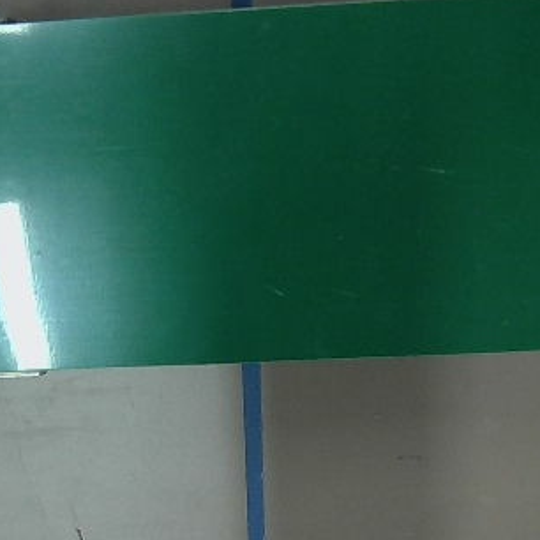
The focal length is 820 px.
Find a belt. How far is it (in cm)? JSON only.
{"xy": [304, 180], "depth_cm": 35.3}
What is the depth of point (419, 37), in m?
0.34
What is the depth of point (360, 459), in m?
0.46
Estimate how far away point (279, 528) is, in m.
0.47
